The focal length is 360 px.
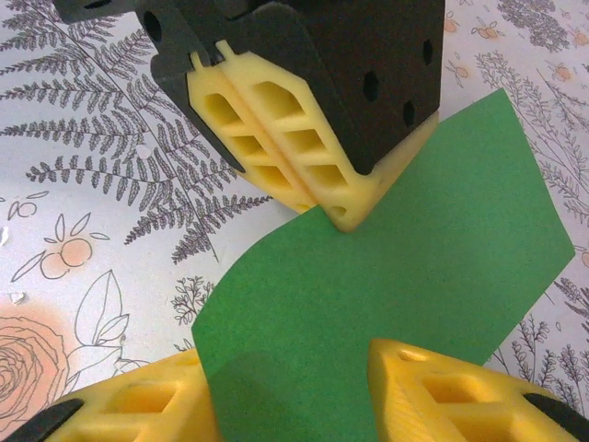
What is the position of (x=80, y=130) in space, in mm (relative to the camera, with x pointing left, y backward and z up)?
(90, -148, 37)

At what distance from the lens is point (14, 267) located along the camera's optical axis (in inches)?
4.80

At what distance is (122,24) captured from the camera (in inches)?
6.88

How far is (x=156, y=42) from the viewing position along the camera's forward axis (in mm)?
79

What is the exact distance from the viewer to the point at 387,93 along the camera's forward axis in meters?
0.074

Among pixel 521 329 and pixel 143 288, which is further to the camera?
pixel 521 329

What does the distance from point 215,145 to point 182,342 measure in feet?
0.233

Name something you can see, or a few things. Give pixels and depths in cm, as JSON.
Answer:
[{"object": "sheet", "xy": [386, 285], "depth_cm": 12.0}]

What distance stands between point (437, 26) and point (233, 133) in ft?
0.184

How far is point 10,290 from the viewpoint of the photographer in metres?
0.119

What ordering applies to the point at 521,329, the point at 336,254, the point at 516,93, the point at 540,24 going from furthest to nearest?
the point at 540,24
the point at 516,93
the point at 521,329
the point at 336,254

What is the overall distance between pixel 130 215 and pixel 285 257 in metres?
0.076

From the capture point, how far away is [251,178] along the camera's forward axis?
10.9 centimetres

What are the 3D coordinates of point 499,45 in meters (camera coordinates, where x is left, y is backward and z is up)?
(-0.143, -0.252, 0.124)

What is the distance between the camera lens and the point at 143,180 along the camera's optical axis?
0.146 m

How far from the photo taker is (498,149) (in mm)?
171

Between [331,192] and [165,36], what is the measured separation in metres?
0.051

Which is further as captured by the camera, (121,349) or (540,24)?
(540,24)
